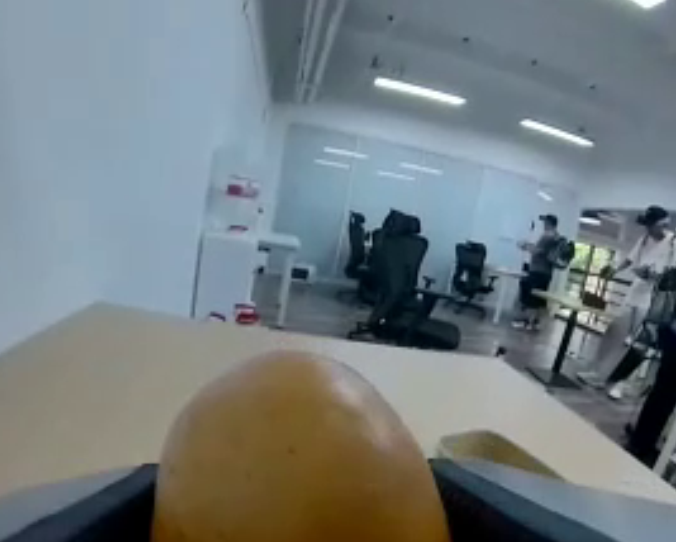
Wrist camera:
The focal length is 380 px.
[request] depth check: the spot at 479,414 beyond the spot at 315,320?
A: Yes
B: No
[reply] B: No
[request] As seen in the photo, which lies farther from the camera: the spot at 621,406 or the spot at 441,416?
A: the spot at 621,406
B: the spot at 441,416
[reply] A: the spot at 621,406
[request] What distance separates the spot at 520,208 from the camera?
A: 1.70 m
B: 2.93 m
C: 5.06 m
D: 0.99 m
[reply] C: 5.06 m
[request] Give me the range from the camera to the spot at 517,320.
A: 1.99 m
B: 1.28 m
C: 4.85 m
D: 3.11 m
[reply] C: 4.85 m
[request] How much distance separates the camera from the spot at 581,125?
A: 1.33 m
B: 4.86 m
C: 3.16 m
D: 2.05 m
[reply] B: 4.86 m
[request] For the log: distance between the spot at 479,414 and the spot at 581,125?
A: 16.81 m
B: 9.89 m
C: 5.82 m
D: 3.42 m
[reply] C: 5.82 m
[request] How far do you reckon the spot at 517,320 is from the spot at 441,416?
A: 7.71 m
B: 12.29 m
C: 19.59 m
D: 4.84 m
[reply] D: 4.84 m
